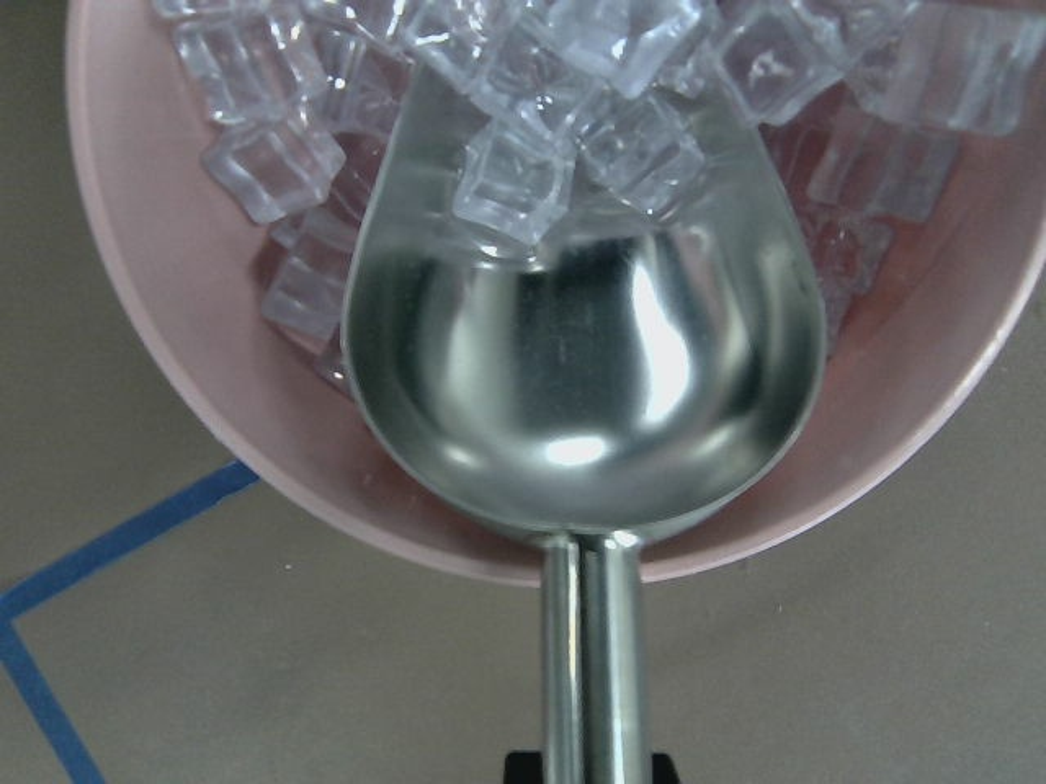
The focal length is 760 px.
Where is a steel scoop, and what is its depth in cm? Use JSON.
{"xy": [590, 384], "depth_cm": 16.0}
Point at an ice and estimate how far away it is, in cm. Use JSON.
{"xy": [278, 167], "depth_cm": 19.1}
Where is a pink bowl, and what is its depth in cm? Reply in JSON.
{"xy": [924, 335], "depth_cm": 17.4}
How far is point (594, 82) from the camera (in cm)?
17.5
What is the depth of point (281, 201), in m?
0.194
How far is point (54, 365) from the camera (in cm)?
25.5
